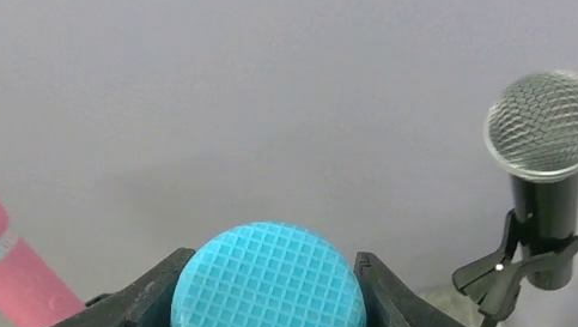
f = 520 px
Of point column 518, row 278 and point column 311, row 53, the one farther from the camera is point column 311, row 53.
The depth of point column 560, row 61 is 44.5 centimetres.
Measured in 3D, the distance from point column 311, row 53 to point column 327, row 58 is 1.3 centimetres.
Comparing point column 245, row 127 and point column 138, row 253, the more distant object is point column 138, row 253.
